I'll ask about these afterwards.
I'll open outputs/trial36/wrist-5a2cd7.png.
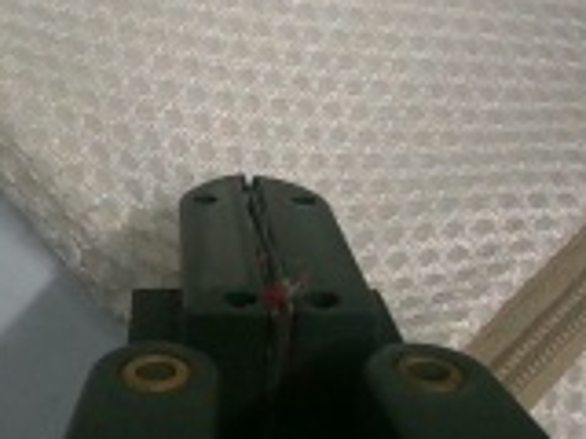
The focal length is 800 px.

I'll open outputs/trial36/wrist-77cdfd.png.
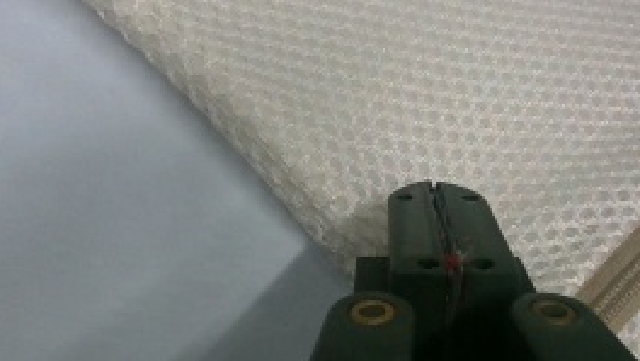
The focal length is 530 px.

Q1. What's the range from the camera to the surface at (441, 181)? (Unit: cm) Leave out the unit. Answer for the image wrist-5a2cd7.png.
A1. 12.9

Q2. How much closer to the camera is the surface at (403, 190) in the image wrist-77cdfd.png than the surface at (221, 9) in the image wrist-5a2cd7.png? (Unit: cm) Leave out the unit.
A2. 2.8

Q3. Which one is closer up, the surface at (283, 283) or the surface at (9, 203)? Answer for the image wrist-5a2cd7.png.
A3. surface at (283, 283)

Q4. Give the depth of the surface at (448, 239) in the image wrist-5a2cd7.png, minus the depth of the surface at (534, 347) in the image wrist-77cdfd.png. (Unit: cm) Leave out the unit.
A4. 5.4

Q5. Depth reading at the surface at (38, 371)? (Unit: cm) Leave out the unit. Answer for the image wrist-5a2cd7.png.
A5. 10.1

